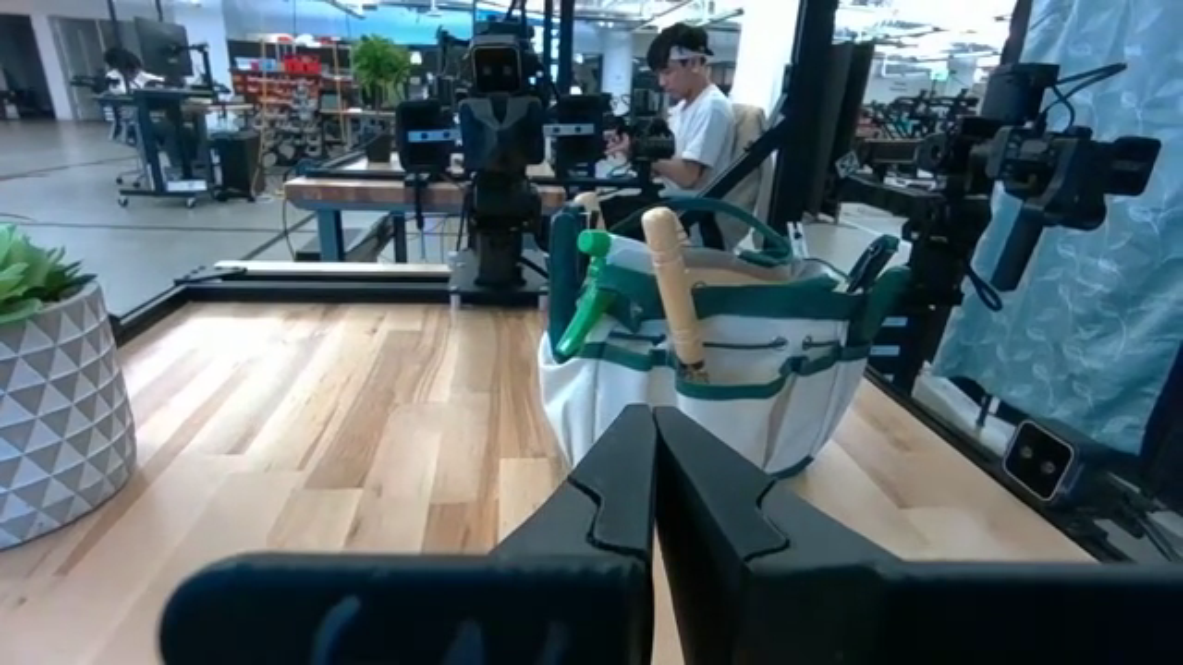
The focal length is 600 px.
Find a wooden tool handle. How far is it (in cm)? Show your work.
Position in the image: (658, 220)
Opposite edges: (657, 210), (699, 377)
Size in the image = sqrt((699 - 657)^2 + (377 - 210)^2) = 172 px
True size: about 10.3 cm
Depth = focal length * true size / size in the image = 600 * 10.3 / 172 = 35.9 cm
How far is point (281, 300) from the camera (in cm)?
74.0
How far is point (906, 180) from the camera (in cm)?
96.7
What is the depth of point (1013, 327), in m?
2.521
